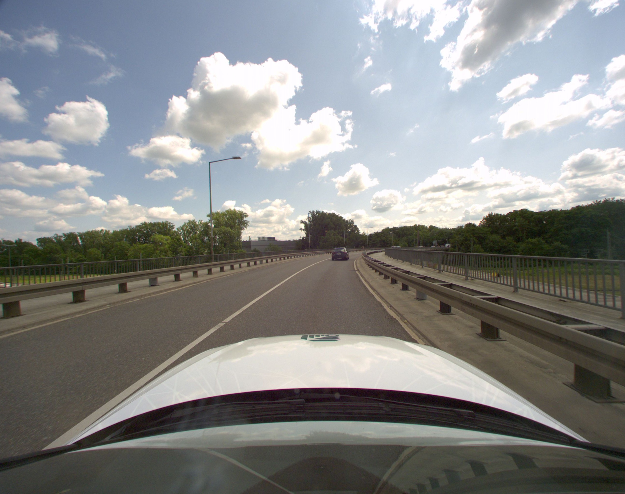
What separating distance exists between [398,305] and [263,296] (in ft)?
13.2

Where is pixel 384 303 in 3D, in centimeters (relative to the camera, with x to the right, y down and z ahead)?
(180, 150, 621)

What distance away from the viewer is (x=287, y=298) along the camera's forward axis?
23.2 ft

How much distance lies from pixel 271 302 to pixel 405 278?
3788 mm

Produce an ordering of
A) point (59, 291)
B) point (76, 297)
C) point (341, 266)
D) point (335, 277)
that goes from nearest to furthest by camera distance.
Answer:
point (59, 291), point (76, 297), point (335, 277), point (341, 266)

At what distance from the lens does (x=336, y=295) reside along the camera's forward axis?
737 centimetres

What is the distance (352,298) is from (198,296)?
190 inches

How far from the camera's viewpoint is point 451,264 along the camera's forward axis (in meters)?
9.99

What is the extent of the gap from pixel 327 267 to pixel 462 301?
14135 mm

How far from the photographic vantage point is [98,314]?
5440 mm

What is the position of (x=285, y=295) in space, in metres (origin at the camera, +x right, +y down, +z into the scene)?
(-1.00, 1.57, 7.40)

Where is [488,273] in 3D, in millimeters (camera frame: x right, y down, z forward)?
(5513, 874, 7524)

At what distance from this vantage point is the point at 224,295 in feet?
24.7

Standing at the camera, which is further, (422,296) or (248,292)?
(248,292)

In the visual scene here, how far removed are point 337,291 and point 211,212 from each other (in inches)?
576

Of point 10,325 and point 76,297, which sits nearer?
point 10,325

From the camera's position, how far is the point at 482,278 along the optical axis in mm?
7746

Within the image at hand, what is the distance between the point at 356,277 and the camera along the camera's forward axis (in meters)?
11.8

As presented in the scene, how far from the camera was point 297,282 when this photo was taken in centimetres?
1013

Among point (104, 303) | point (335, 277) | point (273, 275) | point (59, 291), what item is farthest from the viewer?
point (273, 275)

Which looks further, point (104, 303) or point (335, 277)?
point (335, 277)

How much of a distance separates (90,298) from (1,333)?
9.36 ft

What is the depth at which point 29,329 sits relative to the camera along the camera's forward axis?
14.7ft
